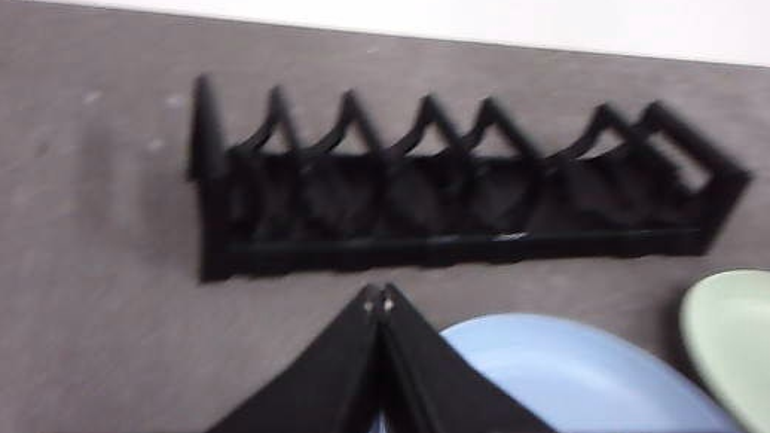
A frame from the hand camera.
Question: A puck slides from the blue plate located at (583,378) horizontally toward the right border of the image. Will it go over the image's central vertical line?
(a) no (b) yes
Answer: a

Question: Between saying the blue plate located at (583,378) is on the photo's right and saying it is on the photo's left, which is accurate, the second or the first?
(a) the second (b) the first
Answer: b

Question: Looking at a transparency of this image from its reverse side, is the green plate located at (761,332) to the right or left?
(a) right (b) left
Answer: b

